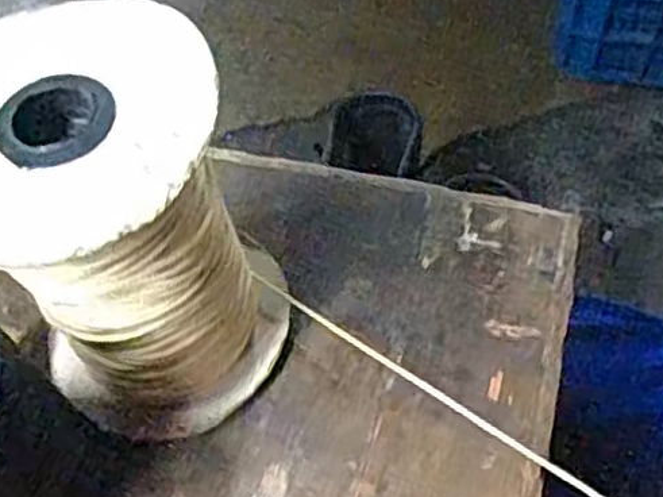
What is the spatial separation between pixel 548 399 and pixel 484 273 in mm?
64

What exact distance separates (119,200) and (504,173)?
109.8cm

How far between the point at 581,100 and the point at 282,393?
1.094m

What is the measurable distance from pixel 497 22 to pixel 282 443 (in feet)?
3.584

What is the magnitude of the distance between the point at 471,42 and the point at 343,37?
201 mm

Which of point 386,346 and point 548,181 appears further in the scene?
point 548,181

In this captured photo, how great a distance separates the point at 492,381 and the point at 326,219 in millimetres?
108

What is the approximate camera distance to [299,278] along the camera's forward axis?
39.2cm

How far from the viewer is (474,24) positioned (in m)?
1.336

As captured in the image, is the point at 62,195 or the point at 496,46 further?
the point at 496,46

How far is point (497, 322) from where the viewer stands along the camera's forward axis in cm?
37.4

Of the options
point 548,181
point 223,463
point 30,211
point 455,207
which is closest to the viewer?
point 30,211

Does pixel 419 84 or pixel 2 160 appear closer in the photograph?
pixel 2 160

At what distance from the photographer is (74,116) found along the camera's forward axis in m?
0.271

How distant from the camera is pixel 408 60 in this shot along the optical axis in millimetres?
1366

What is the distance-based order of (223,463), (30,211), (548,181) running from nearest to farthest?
1. (30,211)
2. (223,463)
3. (548,181)

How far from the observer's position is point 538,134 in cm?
132.2

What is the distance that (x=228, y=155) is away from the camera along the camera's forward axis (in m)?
0.434

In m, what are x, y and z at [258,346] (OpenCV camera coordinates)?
(-0.031, 0.042, 0.376)

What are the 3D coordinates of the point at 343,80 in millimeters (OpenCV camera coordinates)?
(19, -269, 1401)

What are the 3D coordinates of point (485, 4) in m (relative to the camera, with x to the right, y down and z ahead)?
(0.233, -0.369, 1.324)

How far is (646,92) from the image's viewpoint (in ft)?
4.353

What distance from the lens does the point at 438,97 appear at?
136.6cm
